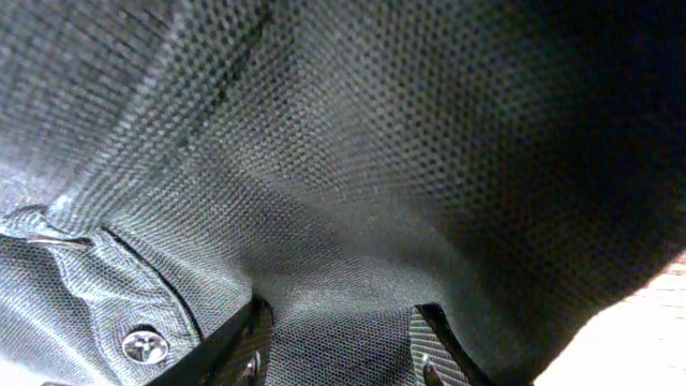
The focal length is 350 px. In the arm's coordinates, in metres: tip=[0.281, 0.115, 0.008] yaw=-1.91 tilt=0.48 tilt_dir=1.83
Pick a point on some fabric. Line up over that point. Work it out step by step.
Fabric: pixel (358, 160)
Going straight down, the gripper lands at: (339, 318)
Gap right in the image ~ 0.002 m
Gap up in the image ~ 0.049 m
Image right, in the arm's axes = (cos(yaw), sin(yaw)) = (cos(-1.91), sin(-1.91)) = (-0.333, -0.943)
Image up, in the arm's axes = (-sin(yaw), cos(yaw)) = (0.943, -0.333)
Move = gap right * image right + gap up * image up = 0.002 * (-0.333, -0.943) + 0.049 * (0.943, -0.333) = (0.046, -0.018) m
Target = tip + move = (0.281, 0.115) + (0.046, -0.018) = (0.327, 0.097) m
Distance to move = sqrt(0.046**2 + (-0.018)**2) = 0.049 m
Lined up before the move (within 0.02 m)? 0.049 >= 0.02, so no
